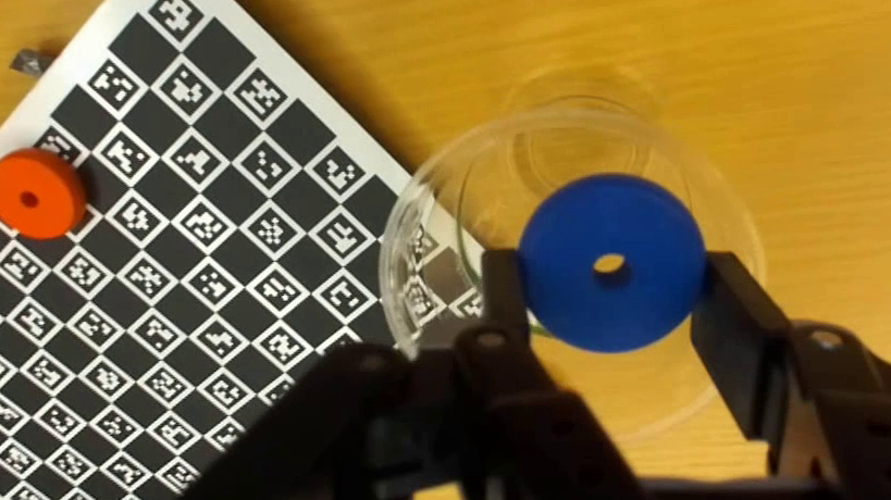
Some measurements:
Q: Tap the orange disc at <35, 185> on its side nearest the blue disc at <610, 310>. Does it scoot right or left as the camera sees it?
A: Left
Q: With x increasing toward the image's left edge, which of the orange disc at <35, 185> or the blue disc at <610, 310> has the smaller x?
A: The blue disc
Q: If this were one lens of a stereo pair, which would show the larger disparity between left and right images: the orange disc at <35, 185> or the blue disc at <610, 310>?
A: The blue disc
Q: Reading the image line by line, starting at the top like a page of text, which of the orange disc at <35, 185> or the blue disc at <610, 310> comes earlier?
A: The orange disc
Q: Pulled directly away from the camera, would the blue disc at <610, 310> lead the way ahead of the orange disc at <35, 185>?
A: No
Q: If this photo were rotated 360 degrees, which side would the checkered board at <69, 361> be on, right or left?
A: Left
